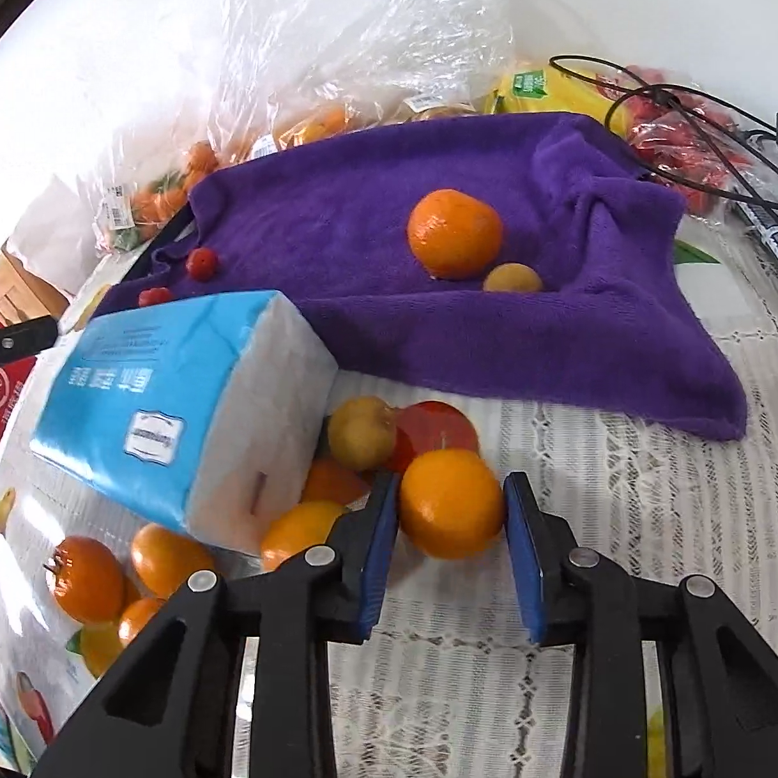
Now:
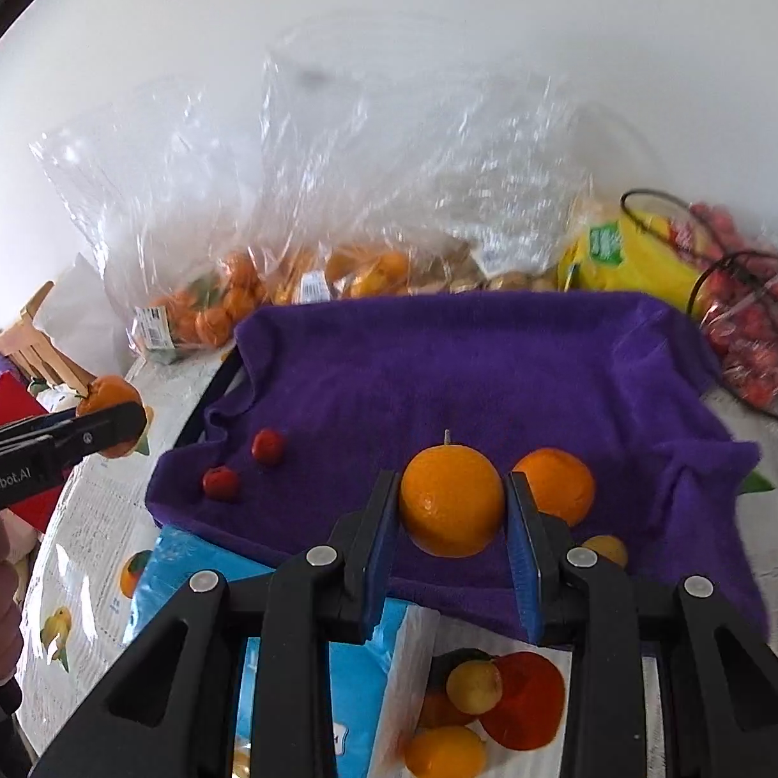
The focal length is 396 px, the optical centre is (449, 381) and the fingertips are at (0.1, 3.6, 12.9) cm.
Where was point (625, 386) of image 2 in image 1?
[542, 171]
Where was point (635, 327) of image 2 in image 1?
[554, 132]
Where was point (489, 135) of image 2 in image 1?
[419, 2]
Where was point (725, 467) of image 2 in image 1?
[643, 205]
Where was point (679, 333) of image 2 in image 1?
[596, 131]
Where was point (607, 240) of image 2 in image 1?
[531, 80]
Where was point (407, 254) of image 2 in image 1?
[346, 106]
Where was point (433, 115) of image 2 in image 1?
out of view
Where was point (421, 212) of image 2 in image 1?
[359, 72]
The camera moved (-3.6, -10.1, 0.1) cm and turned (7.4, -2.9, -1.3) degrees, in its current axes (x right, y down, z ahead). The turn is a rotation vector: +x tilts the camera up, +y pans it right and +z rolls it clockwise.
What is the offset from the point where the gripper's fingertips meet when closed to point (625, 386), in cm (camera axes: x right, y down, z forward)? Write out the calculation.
In image 1: (542, 171)
Lens distortion: too large to triangulate
Depth by eye ≈ 22.2 cm
Right of the camera ≈ 10.5 cm
Down from the camera ≈ 0.3 cm
From the fingertips = (right, down, depth) - fingertips = (10.5, 0.3, 22.2) - (0.1, 3.6, 12.9) = (10.4, -3.3, 9.3) cm
If I closed now, would that point be between the fingertips? no
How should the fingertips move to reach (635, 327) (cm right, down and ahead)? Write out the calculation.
In image 1: (554, 132)
Lens distortion: too large to triangulate
Depth by eye ≈ 23.7 cm
Right of the camera ≈ 12.2 cm
Down from the camera ≈ -3.6 cm
From the fingertips = (right, down, depth) - fingertips = (12.2, -3.6, 23.7) - (0.1, 3.6, 12.9) = (12.1, -7.2, 10.8) cm
If I closed now, would that point be between the fingertips? no
